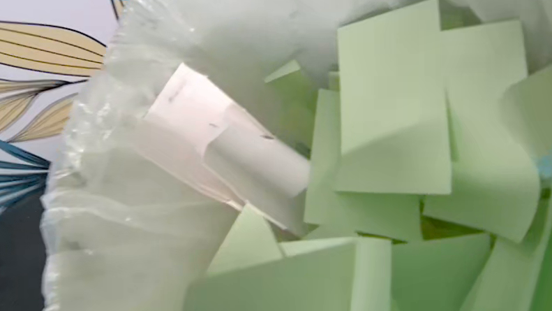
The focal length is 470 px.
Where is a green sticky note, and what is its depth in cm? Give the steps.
Location: (390, 52)
Edge pixels: (392, 11), (392, 192)
Size in the image = 192 - 11 = 181 px
Physical size ~ 7.4 cm
Depth = focal length * physical size / size in the image = 470 * 7.4 / 181 = 19.2 cm
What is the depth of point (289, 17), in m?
0.222
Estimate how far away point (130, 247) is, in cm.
21.3
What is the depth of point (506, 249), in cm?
17.5
